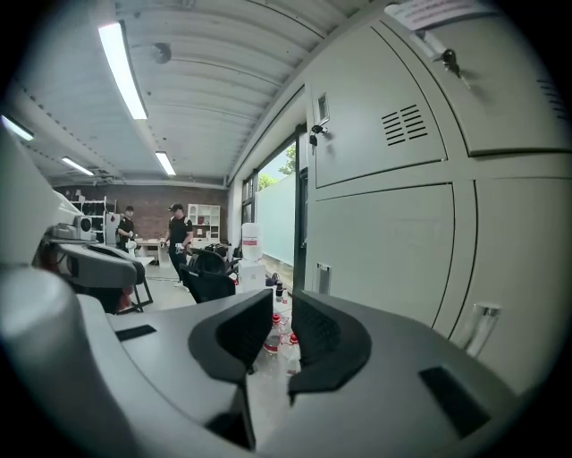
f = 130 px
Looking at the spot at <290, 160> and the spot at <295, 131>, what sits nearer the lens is the spot at <295, 131>.
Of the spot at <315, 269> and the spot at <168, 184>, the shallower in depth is the spot at <315, 269>.
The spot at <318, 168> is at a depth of 31 centimeters.
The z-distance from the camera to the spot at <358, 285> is 22 centimeters.
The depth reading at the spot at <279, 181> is 215 centimeters.
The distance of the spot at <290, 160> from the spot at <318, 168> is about 178 centimeters.
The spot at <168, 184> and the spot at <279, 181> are 389 centimeters apart.
